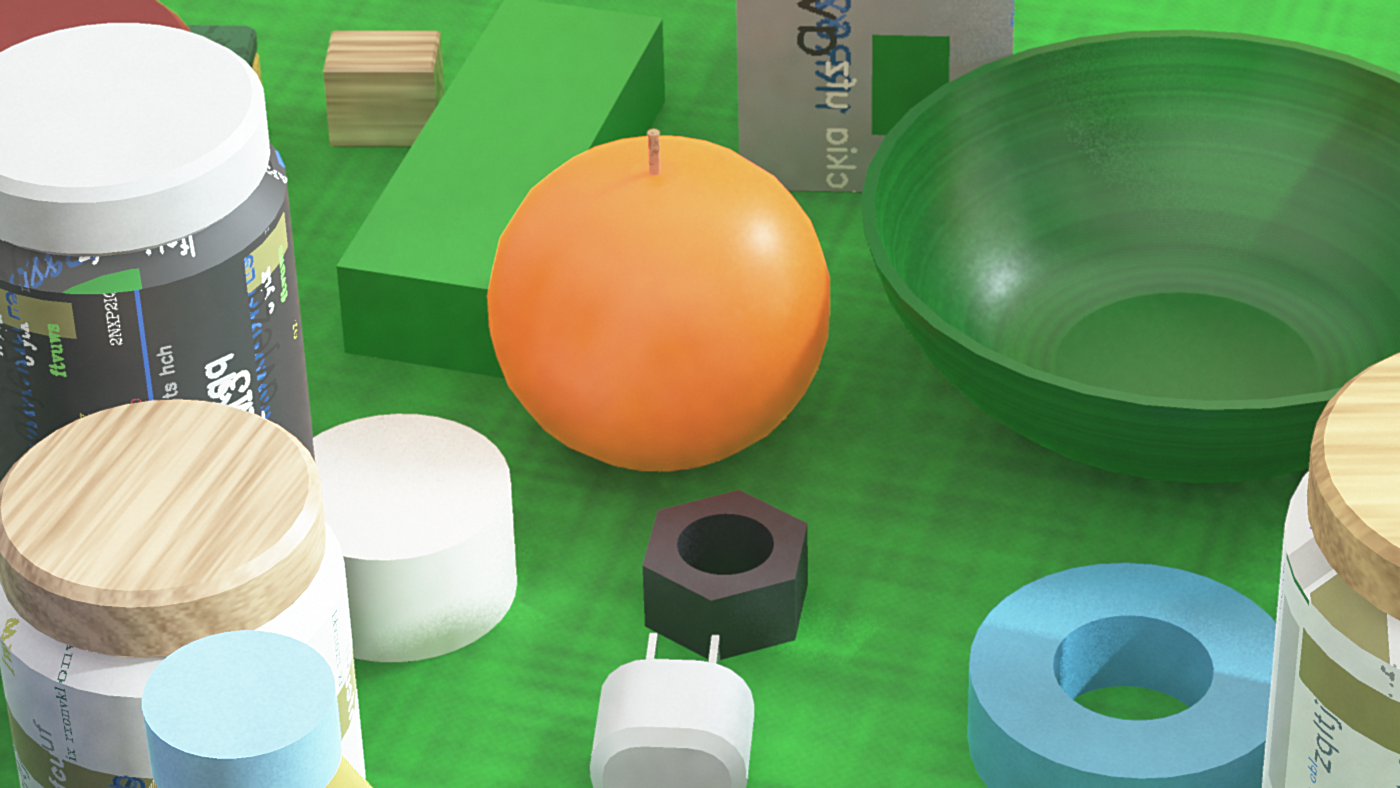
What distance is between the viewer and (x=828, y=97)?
93.3 cm

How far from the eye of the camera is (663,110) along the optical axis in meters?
0.981

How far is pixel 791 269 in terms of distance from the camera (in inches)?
32.75

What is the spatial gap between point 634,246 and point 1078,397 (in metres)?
0.099

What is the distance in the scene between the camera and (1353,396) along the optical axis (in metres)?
0.684

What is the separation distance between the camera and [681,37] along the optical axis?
100.8 centimetres

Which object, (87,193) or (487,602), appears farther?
(487,602)

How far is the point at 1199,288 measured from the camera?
907 mm

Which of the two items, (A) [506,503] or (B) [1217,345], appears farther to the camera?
(B) [1217,345]

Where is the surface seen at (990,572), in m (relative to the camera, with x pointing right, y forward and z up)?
(0.062, 0.833, -0.038)

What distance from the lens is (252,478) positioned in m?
0.682

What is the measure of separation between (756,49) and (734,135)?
49 mm

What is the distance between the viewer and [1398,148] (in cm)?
89.7

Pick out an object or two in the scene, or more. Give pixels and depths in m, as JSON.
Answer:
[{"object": "charger", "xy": [673, 725], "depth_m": 0.759}, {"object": "bowl", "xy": [1149, 244], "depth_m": 0.915}]

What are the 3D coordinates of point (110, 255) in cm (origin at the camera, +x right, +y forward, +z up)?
(-10.6, 70.0, 2.5)

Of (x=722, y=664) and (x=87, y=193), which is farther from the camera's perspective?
(x=722, y=664)

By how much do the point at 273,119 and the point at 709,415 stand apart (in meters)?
0.202

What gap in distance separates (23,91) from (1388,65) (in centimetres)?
40.7
